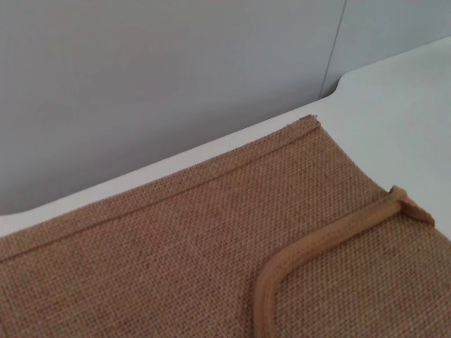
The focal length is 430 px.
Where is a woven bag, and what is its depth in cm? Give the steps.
Pixel: (155, 246)
Opposite edges: (32, 226), (433, 226)
Size in pixels = 433 - 32 = 401 px
Real size ≈ 24.2 cm
Depth = focal length · real size / size in pixels = 430 · 24.2 / 401 = 26.0 cm
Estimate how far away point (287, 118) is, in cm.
38.7
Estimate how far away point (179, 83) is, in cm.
33.4
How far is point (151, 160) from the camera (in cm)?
36.7
